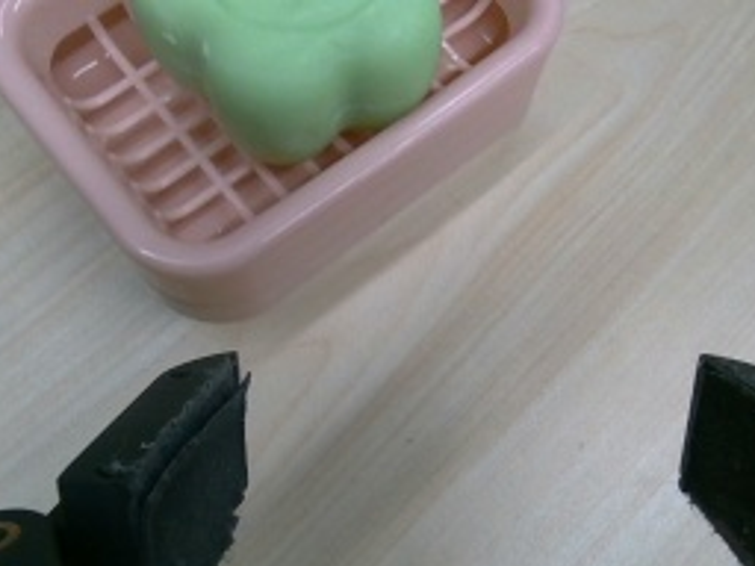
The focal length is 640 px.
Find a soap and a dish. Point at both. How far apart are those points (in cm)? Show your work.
Soap: pixel (293, 69), depth ≈ 12.4 cm
Dish: pixel (228, 252), depth ≈ 13.3 cm
Difference across the image ≈ 3.7 cm
Depth difference = 13.3 − 12.4 = 0.9 cm
Total distance = √(difference across the image² + depth difference²) = √(3.7² + 0.9²) = 3.8 cm
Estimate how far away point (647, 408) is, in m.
0.173
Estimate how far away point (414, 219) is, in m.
0.175
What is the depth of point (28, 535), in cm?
6.5
